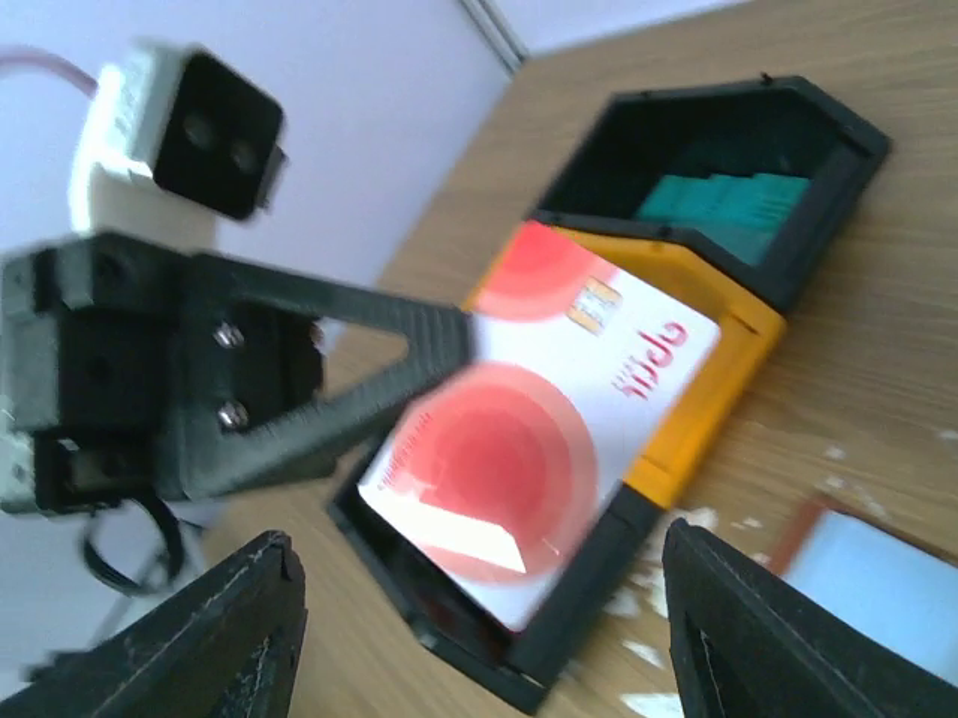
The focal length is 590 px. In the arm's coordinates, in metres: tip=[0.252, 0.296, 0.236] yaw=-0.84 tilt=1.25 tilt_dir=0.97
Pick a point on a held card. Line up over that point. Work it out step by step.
Held card: at (547, 404)
Going straight down, the gripper lands: below the picture
Error right in the picture ~ 0.002 m
Error up in the picture ~ 0.045 m
Picture right, in the arm's axes = (cos(yaw), sin(yaw)) = (cos(-0.84), sin(-0.84)) = (0.667, -0.745)
Picture up, in the arm's axes = (-sin(yaw), cos(yaw)) = (0.745, 0.667)
Move = error right * picture right + error up * picture up = 0.002 * (0.667, -0.745) + 0.045 * (0.745, 0.667) = (0.035, 0.029) m
Target = tip + move = (0.252, 0.296) + (0.035, 0.029) = (0.287, 0.325) m
Length of the move = sqrt(0.035**2 + 0.029**2) = 0.045 m
Lined up before the move (within 0.02 m)? 0.045 >= 0.02, so no
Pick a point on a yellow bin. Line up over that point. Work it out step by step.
Yellow bin: at (719, 374)
Going straight down, the gripper lands: below the picture
Error right in the picture ~ 0.017 m
Error up in the picture ~ 0.154 m
Picture right, in the arm's axes = (cos(yaw), sin(yaw)) = (cos(-0.84), sin(-0.84)) = (0.667, -0.745)
Picture up, in the arm's axes = (-sin(yaw), cos(yaw)) = (0.745, 0.667)
Move = error right * picture right + error up * picture up = 0.017 * (0.667, -0.745) + 0.154 * (0.745, 0.667) = (0.126, 0.090) m
Target = tip + move = (0.252, 0.296) + (0.126, 0.090) = (0.378, 0.386) m
Length of the move = sqrt(0.126**2 + 0.090**2) = 0.155 m
Lined up before the move (within 0.02 m)? 0.155 >= 0.02, so no
